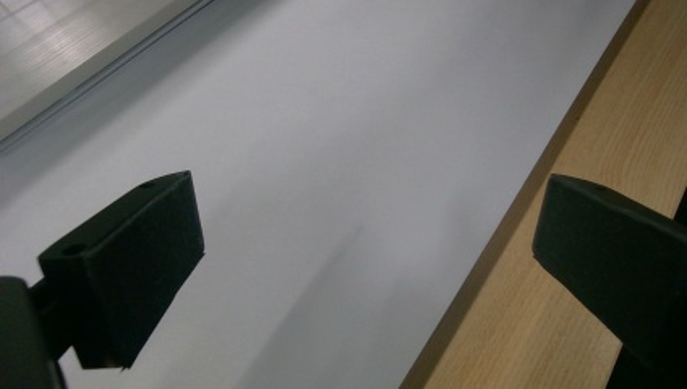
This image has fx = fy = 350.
The point at <132, 98> lies at roughly 21.6 centimetres from the camera.
In camera coordinates, the point at <425, 80> has a depth of 19.1 centimetres.
The camera sees the point at <4, 229> at a depth of 17.5 centimetres.
